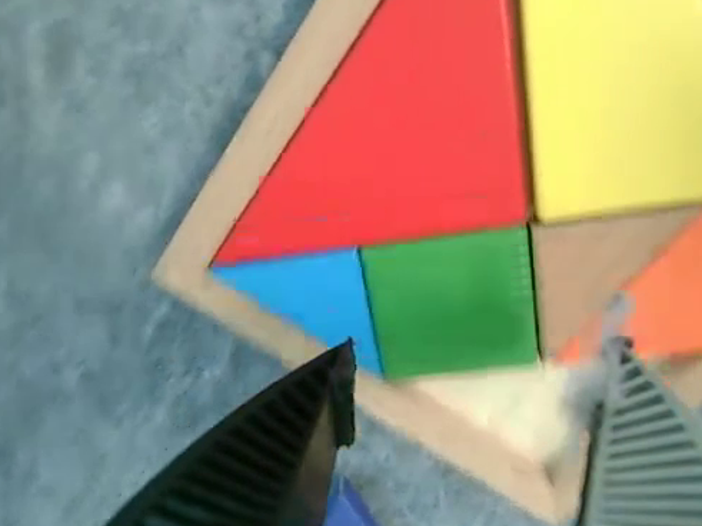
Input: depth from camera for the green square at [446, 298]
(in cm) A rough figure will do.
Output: I'd estimate 14 cm.
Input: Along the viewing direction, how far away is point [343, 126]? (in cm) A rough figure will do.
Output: Somewhere near 13 cm.
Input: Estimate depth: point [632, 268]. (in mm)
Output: Estimated at 132 mm.
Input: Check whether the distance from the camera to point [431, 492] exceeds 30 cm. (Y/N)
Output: N.
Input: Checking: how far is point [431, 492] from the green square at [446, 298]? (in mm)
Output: It comes to 65 mm.
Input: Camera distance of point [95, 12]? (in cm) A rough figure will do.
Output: Close to 14 cm.
